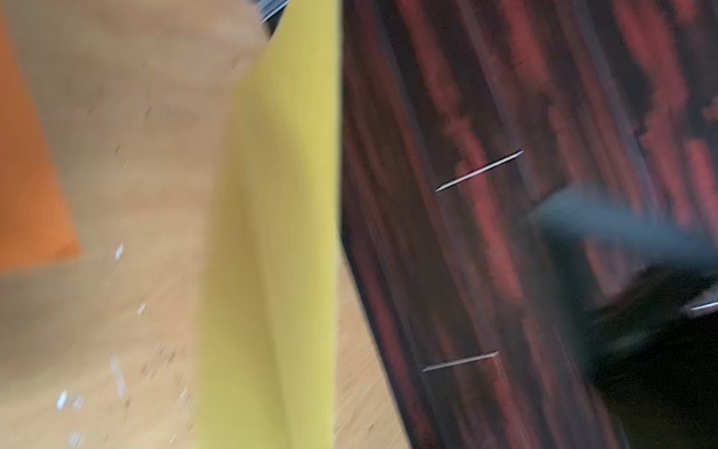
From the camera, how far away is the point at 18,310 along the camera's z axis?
0.270 metres

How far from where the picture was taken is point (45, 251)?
0.297m

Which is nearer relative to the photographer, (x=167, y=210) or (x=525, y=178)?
(x=167, y=210)

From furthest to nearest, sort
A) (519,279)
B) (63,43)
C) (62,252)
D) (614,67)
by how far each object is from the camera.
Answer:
(519,279) > (614,67) > (63,43) > (62,252)

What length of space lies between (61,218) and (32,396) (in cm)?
11.7

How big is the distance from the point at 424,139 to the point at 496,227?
146mm

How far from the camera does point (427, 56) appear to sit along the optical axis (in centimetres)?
64.5

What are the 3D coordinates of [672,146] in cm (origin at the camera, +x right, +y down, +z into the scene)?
(34.3, -7.9, 55.8)

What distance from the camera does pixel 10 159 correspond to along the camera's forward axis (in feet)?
0.968

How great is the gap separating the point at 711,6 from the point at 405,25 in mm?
326

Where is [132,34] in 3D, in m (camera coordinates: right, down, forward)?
(-0.219, -0.170, 0.437)

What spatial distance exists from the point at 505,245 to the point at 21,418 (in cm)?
55.3

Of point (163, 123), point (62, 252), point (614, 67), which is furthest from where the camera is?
point (614, 67)

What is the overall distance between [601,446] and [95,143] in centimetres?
66.8

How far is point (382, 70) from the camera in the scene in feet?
2.195

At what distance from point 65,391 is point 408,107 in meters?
0.524

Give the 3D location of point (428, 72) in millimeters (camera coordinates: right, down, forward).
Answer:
(90, -189, 646)

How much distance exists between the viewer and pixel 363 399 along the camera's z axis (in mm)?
598

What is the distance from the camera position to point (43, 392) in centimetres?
26.7

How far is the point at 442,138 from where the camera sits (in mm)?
649

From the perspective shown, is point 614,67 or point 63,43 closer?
point 63,43

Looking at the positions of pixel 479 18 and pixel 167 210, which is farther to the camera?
pixel 479 18

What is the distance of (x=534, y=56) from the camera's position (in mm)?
599
